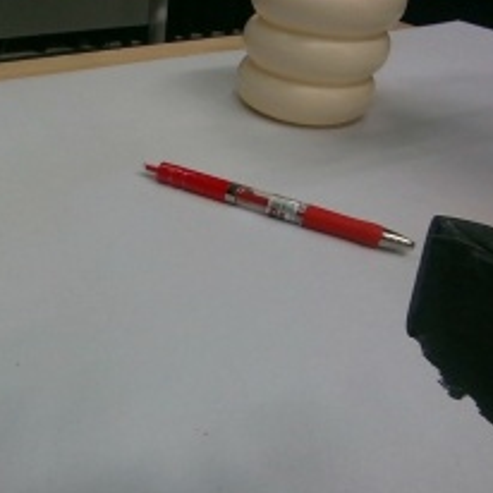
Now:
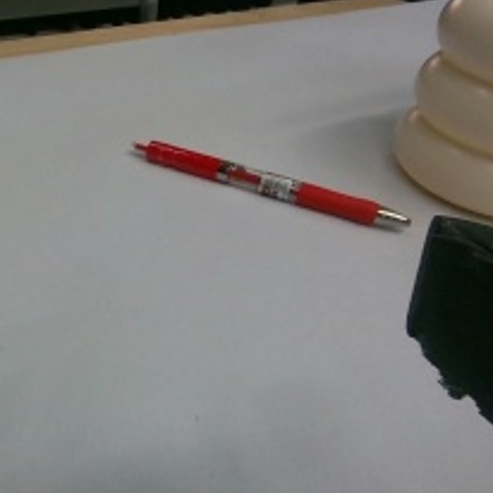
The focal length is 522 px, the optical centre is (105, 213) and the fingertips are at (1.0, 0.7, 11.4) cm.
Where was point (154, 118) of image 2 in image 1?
[164, 140]
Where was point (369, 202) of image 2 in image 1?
[374, 224]
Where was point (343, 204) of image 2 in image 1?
[348, 226]
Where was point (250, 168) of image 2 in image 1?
[257, 190]
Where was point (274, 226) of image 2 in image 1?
[280, 247]
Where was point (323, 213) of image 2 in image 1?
[328, 235]
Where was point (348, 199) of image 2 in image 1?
[352, 221]
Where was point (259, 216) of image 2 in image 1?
[266, 237]
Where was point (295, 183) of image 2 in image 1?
[301, 204]
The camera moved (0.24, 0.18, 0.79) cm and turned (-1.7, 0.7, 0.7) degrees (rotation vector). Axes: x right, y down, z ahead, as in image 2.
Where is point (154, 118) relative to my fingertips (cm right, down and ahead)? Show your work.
Same point in image 1: (164, 140)
Lens distortion: small
Without the rotation = (164, 140) rotated by (1.7, -0.7, -0.7) degrees = (157, 124)
Parallax in y = 124 - 118 = 6 px, too small to triangulate
Depth by eye ≈ 35.1 cm
Right of the camera = (x - centre x) · depth / focal length = (154 - 105) · 35.1 / 522 = 3.3 cm
Down from the camera = (y - centre y) · depth / focal length = (118 - 213) · 35.1 / 522 = -6.4 cm
Offset = (right, down, depth) - fingertips = (3.3, -6.4, 35.1) - (1.0, 0.7, 11.4) = (2.3, -7.1, 23.7) cm
Between the fingers? no
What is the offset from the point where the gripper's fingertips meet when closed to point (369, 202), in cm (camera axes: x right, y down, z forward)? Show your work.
Same point in image 1: (374, 224)
Lens distortion: small
Without the rotation = (374, 224) rotated by (1.7, -0.7, -0.7) degrees = (366, 205)
Parallax in x = 366 - 369 = -3 px, too small to triangulate
Depth by eye ≈ 25.9 cm
Right of the camera = (x - centre x) · depth / focal length = (369 - 105) · 25.9 / 522 = 13.1 cm
Down from the camera = (y - centre y) · depth / focal length = (202 - 213) · 25.9 / 522 = -0.5 cm
Offset = (right, down, depth) - fingertips = (13.1, -0.5, 25.9) - (1.0, 0.7, 11.4) = (12.1, -1.2, 14.5) cm
Between the fingers? no
